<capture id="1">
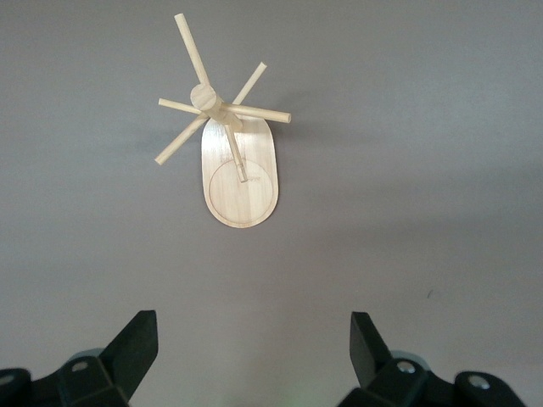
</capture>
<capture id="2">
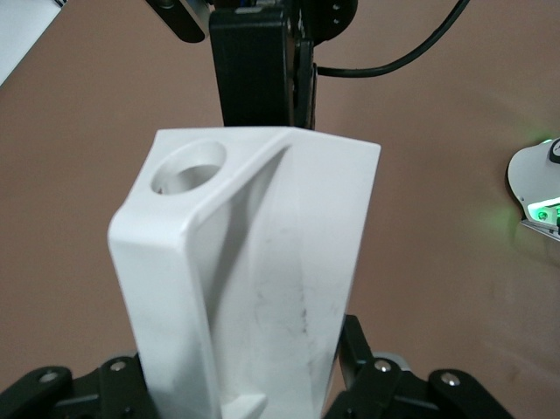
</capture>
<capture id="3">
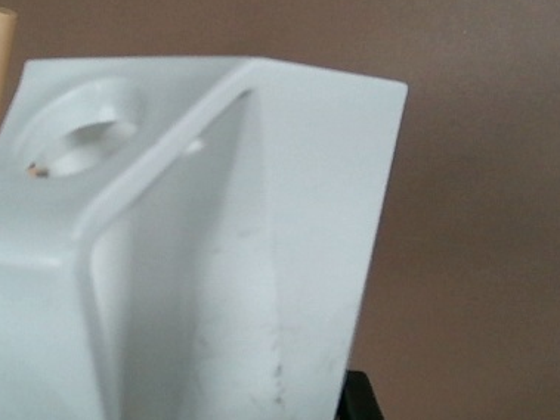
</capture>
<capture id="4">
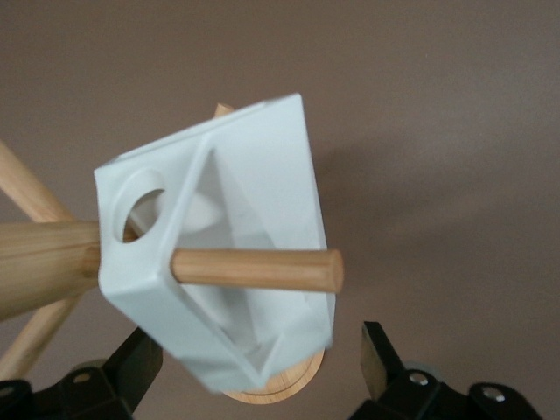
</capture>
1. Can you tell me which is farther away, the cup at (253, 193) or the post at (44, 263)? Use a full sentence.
Of the cup at (253, 193) and the post at (44, 263), the more distant from the viewpoint is the cup.
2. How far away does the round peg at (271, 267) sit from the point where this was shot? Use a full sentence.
The round peg at (271, 267) appears at a camera distance of 7.4 centimetres.
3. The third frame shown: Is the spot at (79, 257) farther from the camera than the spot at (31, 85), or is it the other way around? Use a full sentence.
Comparing how far the spot at (79, 257) and the spot at (31, 85) are from the camera, the farther is the spot at (31, 85).
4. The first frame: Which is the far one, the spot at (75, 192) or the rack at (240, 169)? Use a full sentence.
Comparing the rack at (240, 169) and the spot at (75, 192), the more distant object is the spot at (75, 192).
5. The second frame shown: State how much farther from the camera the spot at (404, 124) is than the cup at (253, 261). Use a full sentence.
The additional distance from the camera to the spot at (404, 124), beyond the cup at (253, 261), is 53.2 centimetres.
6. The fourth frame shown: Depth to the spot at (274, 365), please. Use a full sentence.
The distance from the camera to the spot at (274, 365) is 11.6 centimetres.
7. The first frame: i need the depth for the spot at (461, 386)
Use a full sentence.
The spot at (461, 386) has a depth from the camera of 9.5 centimetres.
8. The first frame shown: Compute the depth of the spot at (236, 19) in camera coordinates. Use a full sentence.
The spot at (236, 19) lies at roughly 57.8 centimetres from the camera.
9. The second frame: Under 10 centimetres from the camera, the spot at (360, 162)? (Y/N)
N
